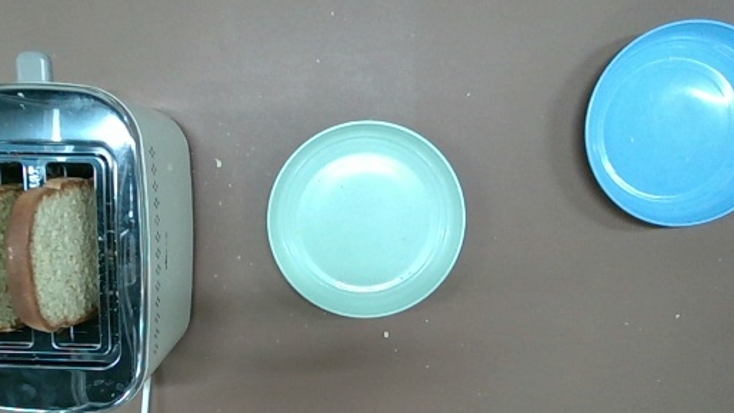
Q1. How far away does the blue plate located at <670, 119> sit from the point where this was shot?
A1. Approximately 550 mm

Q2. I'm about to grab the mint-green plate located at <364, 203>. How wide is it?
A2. Approximately 198 mm

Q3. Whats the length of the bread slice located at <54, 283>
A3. Approximately 104 mm

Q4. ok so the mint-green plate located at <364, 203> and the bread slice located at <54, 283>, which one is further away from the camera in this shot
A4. The mint-green plate

